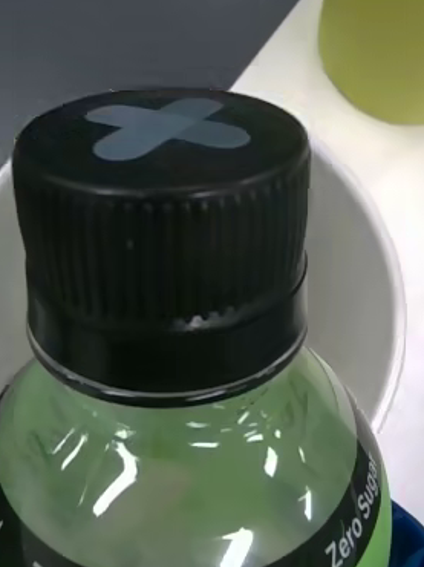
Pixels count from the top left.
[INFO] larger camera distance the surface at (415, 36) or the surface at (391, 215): The surface at (391, 215).
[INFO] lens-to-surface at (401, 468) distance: 0.494 m.
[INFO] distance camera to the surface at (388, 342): 0.280 m.
